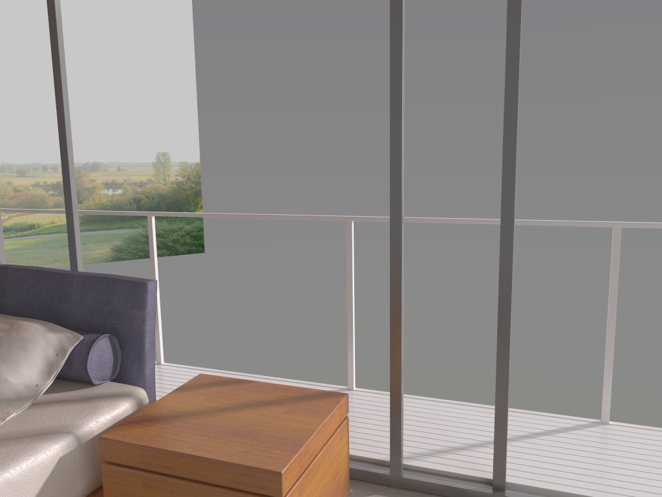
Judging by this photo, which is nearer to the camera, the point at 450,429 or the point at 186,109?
the point at 450,429

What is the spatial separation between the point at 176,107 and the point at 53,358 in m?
21.3

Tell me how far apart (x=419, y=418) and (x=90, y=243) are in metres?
20.4

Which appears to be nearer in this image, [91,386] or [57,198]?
[91,386]

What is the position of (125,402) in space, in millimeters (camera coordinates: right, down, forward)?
(-733, 549, 2040)

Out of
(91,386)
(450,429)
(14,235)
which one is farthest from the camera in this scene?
(14,235)

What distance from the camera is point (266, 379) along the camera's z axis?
3501 mm

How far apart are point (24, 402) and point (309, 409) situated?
3.23 ft

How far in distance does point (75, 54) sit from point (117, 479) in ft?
70.2

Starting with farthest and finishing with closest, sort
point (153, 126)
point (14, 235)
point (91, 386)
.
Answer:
point (153, 126)
point (14, 235)
point (91, 386)

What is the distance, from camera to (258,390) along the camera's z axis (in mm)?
2109

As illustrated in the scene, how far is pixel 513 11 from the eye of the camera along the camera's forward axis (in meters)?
2.05

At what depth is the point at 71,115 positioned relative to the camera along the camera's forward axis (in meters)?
20.2

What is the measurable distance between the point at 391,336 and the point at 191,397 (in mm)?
828

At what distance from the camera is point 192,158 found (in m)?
22.5

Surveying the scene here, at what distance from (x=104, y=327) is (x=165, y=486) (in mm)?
831

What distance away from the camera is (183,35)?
71.4 ft

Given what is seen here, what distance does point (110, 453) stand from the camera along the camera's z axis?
5.80 ft

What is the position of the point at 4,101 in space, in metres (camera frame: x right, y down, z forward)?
(-10.90, -4.91, 19.15)

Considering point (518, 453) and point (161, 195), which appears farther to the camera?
point (161, 195)

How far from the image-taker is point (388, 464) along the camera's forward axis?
254 cm

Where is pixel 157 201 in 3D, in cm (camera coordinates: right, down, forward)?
(-668, -180, 2207)

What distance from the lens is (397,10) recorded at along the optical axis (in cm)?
216
